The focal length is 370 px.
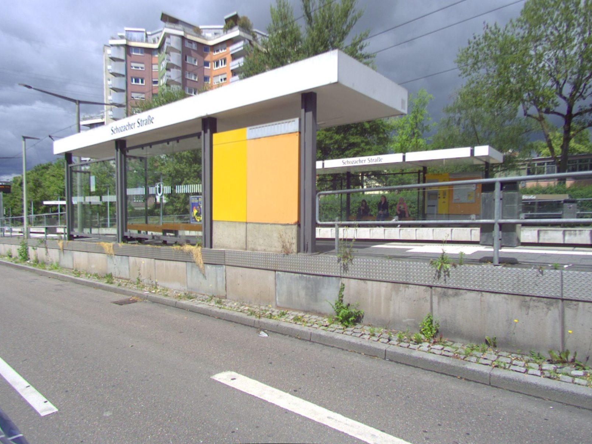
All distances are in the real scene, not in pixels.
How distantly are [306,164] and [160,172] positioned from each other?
37882mm

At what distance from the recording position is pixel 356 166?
15338mm

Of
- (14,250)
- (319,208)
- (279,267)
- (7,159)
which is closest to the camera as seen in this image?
(319,208)

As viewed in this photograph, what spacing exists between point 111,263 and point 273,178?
590 cm

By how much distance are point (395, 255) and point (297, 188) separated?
169 centimetres

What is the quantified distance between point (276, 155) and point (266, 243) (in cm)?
136

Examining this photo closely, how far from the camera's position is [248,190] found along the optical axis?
6.12 meters

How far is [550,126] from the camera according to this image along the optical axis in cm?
3051

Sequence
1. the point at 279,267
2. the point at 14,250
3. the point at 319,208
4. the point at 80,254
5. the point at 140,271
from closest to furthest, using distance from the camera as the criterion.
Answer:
the point at 319,208 → the point at 279,267 → the point at 140,271 → the point at 80,254 → the point at 14,250

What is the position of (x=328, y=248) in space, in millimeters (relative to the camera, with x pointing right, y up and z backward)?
(553, -430, -6324)

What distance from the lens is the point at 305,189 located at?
5419mm

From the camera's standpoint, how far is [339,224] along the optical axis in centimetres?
502

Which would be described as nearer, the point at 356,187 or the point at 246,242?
the point at 356,187

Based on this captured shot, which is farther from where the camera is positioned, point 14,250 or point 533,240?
point 14,250

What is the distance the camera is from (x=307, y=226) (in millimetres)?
5420

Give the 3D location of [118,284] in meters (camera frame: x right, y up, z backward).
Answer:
(-4.06, -1.38, -8.28)

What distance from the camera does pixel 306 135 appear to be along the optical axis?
17.6 feet

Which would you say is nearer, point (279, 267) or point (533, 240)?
point (279, 267)

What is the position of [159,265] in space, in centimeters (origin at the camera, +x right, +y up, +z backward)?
(-295, -92, -784)

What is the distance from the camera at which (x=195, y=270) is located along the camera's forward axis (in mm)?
7014

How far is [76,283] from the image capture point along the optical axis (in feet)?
30.2

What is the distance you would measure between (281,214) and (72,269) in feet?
28.2

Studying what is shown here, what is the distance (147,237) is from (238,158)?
3606mm
